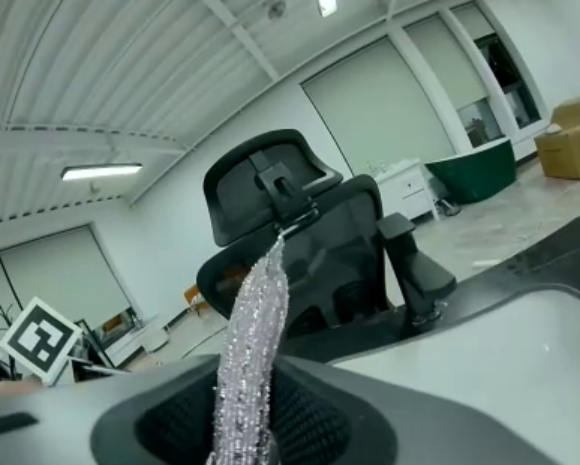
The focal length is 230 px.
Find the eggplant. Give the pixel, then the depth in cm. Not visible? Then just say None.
None
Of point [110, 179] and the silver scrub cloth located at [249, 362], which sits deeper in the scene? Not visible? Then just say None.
point [110, 179]
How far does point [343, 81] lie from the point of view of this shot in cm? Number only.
298
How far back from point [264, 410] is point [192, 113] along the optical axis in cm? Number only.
284
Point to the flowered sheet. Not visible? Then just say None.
None
